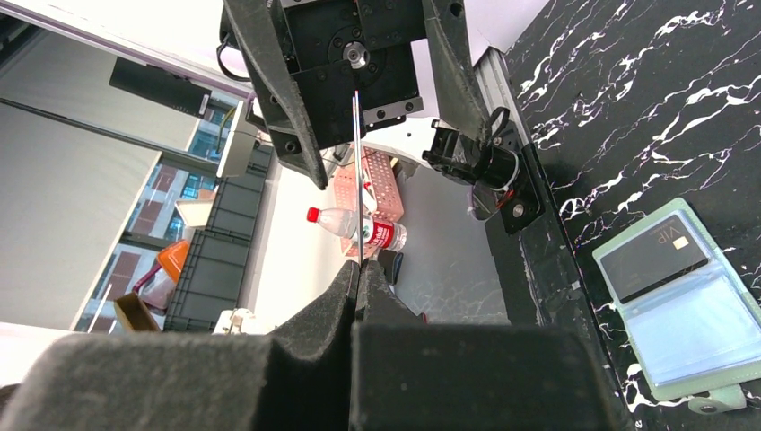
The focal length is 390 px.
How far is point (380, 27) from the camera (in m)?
0.232
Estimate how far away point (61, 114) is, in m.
2.835
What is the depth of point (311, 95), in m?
0.240
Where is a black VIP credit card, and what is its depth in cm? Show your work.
Position in the image: (661, 255)
Edge pixels: (609, 279), (692, 238)
Size in pixels = √((692 − 609)² + (279 − 238)²) = 93 px
True size ≈ 8.3 cm
Depth = focal length × true size / size in pixels = 390 × 8.3 / 93 = 34.8 cm
